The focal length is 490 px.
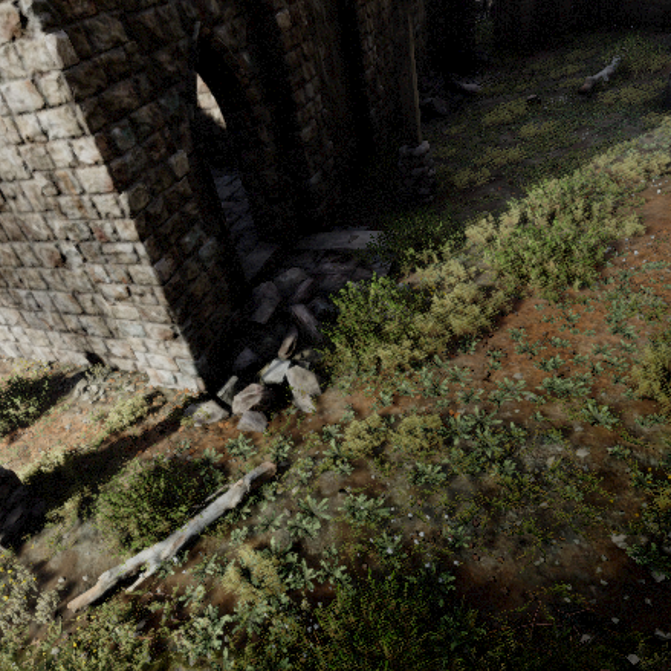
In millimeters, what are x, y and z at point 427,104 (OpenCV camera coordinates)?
(2934, -7653, 16774)

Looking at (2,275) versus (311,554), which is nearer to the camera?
(311,554)

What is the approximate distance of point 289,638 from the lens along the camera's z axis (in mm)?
4538

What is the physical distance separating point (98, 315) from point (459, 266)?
605 cm

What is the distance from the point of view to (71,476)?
253 inches

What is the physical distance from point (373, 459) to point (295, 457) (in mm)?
996

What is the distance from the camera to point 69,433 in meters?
7.51

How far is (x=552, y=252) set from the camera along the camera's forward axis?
789cm

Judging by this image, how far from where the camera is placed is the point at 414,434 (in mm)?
6145

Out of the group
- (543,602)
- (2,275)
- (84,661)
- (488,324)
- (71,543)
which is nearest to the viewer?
(543,602)

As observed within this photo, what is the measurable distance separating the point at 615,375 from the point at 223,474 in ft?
16.1

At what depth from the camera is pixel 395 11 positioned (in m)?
9.36

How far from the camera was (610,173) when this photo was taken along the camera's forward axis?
10.5 meters

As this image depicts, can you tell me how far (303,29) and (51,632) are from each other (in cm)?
1042

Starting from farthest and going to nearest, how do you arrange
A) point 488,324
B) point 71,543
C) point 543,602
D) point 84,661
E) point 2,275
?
point 2,275, point 488,324, point 71,543, point 84,661, point 543,602

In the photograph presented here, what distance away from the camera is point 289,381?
7.00 m

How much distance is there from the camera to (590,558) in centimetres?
471

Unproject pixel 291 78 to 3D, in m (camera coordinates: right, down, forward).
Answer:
(-0.87, -4.79, 9.12)

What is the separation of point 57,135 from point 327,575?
18.5 ft

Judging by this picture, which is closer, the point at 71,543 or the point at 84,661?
the point at 84,661

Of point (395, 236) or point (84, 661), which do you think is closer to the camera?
point (84, 661)

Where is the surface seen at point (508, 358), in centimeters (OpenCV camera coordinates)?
(224, 31, 681)

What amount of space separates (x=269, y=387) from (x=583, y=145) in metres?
9.55
